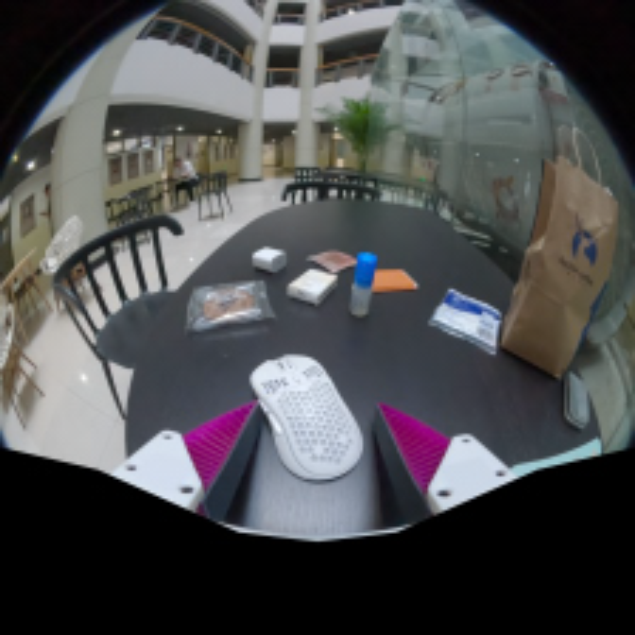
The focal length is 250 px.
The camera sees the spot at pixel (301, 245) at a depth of 532 mm.
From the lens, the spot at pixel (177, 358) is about 245 mm away.
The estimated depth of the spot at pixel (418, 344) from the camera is 283 mm.
